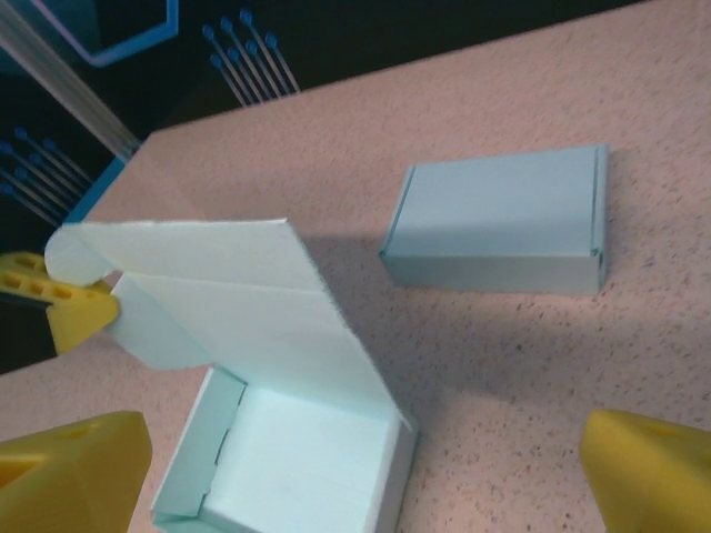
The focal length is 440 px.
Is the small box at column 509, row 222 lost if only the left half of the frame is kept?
yes
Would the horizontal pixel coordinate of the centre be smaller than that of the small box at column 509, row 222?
yes
